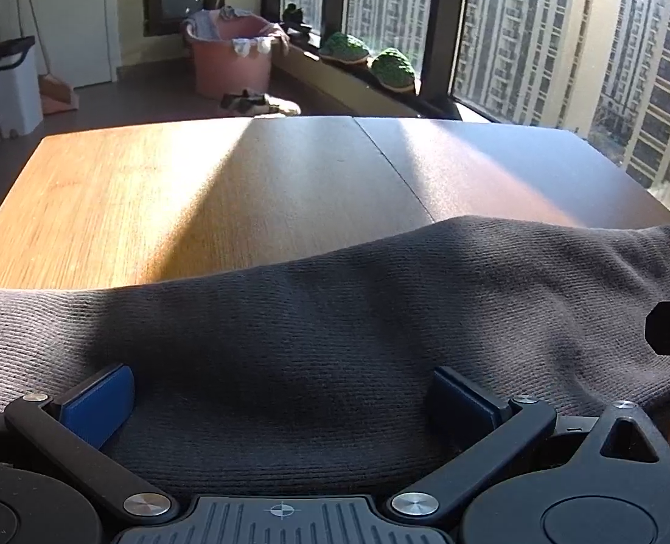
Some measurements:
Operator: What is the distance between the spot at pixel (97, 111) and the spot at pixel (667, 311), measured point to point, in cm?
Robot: Close to 206.5 cm.
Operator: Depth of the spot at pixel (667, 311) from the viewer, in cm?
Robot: 18.5 cm, roughly.
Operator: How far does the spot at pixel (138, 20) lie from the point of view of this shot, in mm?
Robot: Looks like 1956 mm.
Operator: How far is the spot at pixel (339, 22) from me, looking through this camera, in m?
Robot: Close to 1.733 m.
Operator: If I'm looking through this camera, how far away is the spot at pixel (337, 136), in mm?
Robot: I'd say 337 mm.
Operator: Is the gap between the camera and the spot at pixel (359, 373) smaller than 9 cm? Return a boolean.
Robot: false
